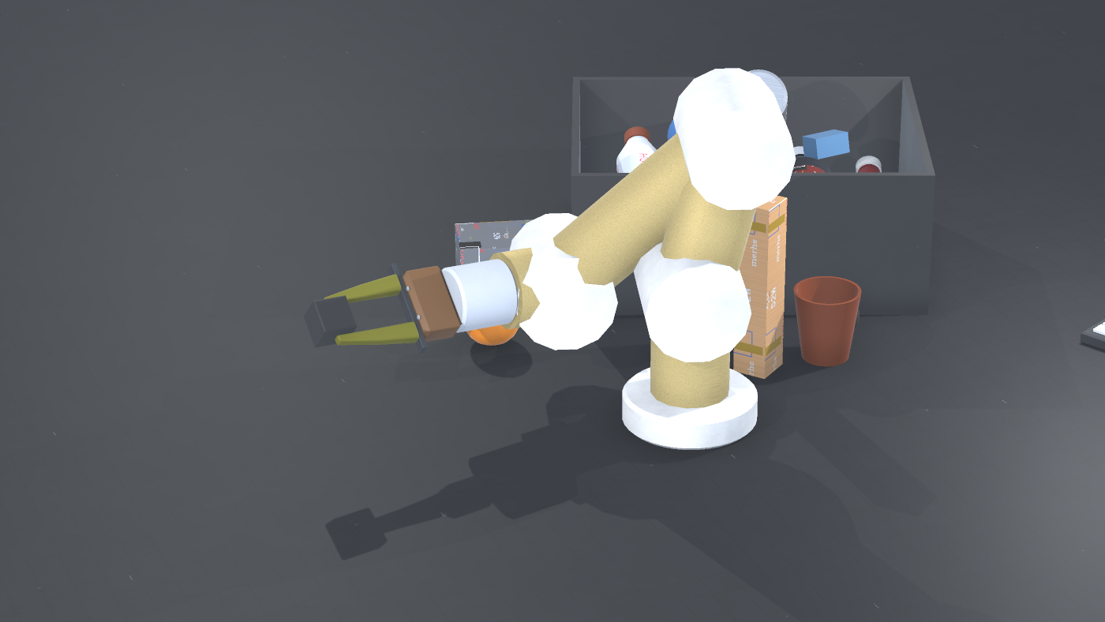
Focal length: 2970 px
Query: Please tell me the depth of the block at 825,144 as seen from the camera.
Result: 3.43 m
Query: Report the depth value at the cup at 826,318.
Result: 3.19 m
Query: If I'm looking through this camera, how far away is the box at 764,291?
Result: 3.15 m
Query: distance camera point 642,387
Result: 3.11 m
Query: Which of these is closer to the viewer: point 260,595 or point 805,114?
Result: point 260,595
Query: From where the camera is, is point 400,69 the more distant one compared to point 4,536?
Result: yes
